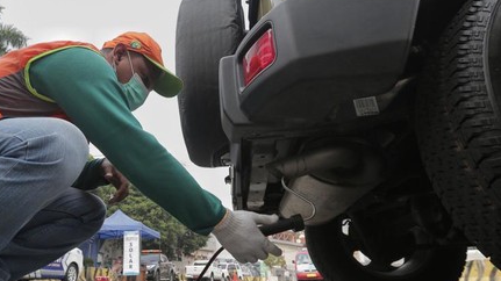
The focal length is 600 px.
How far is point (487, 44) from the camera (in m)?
1.218
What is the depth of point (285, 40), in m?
1.305
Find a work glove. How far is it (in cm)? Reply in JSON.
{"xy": [245, 236], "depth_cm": 146.0}
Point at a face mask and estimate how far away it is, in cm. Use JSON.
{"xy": [134, 88], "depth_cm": 166.7}
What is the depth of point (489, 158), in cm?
118.6
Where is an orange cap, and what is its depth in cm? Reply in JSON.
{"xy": [154, 56], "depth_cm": 167.3}
